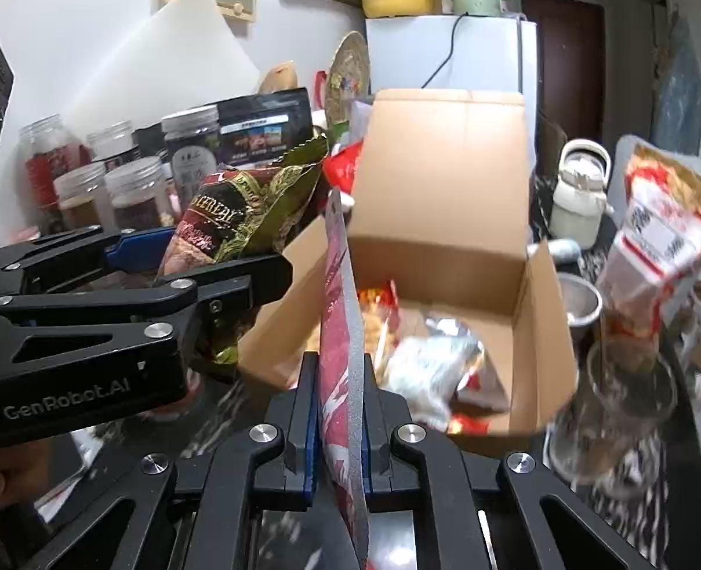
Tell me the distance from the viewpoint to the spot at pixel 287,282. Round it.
I'd estimate 14 centimeters.
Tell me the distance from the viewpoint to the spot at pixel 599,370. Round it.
I'd estimate 23 centimeters.
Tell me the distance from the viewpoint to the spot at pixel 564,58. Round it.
I'd estimate 256 centimeters.
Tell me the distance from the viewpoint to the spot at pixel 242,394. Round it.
I'd estimate 35 centimeters.
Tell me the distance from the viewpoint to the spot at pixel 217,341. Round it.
I'd estimate 12 centimeters.
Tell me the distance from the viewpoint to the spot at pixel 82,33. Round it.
I'd estimate 27 centimeters.
